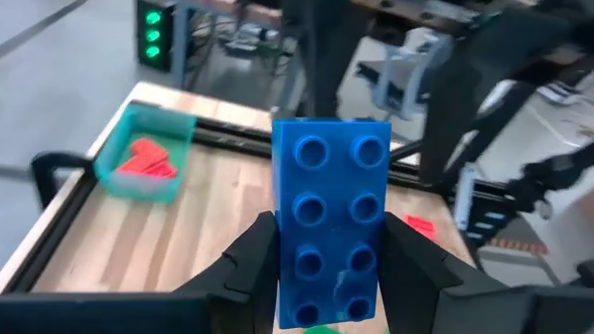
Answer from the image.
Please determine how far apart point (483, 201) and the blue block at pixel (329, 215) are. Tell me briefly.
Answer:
approx 871 millimeters
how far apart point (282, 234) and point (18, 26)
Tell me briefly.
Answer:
Looks like 3405 millimeters.
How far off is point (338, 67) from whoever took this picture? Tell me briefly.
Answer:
Depth: 163 millimeters.
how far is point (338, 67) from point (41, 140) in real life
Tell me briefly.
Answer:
They're about 2079 millimeters apart.
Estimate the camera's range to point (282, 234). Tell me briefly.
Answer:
I'd say 96 millimeters.
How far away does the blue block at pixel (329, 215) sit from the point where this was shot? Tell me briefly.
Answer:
Close to 100 millimeters.
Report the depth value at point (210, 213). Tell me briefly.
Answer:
About 569 millimeters from the camera.
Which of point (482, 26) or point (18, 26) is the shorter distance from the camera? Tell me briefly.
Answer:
Point (482, 26) is the nearer one.
